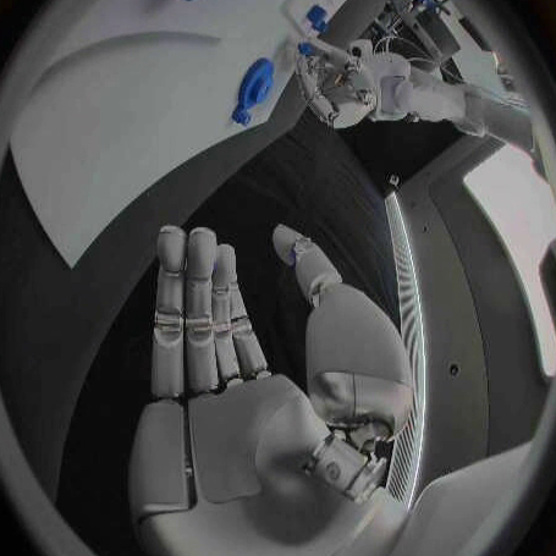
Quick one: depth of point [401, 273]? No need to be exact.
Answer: 1.5 m.
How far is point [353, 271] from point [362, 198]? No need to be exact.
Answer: 1.1 m.
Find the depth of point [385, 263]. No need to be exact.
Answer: 1.5 m.
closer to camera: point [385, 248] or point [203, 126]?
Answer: Point [203, 126].
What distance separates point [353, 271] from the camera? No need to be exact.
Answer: 1.1 m.
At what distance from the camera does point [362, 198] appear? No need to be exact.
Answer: 1.8 m.
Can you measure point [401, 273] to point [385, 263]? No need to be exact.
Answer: 0.2 m.
